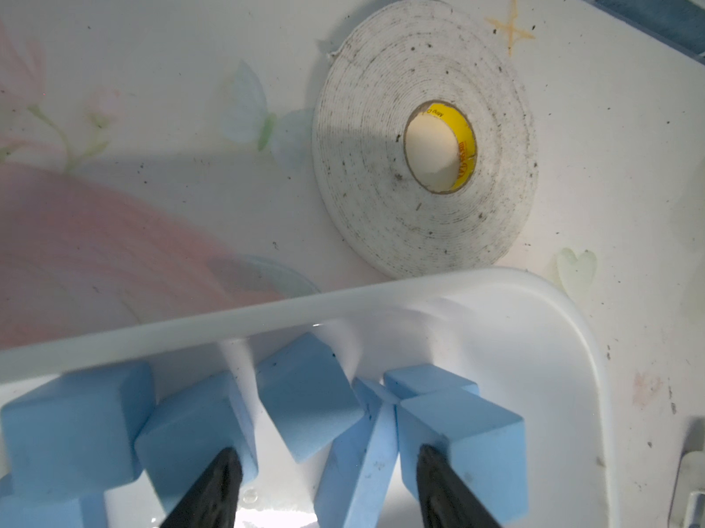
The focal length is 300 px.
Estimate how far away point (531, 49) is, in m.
0.163
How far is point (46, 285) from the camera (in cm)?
10.5
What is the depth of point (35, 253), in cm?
10.5
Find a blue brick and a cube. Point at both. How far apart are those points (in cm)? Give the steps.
Blue brick: at (70, 427), depth ≈ 8.8 cm
Cube: at (308, 398), depth ≈ 10.5 cm
Gap across the image ≈ 7.0 cm
Depth gap = 10.5 − 8.8 = 1.7 cm
Straight-line distance = √(gap across the image² + depth gap²) = √(7.0² + 1.7²) = 7.2 cm
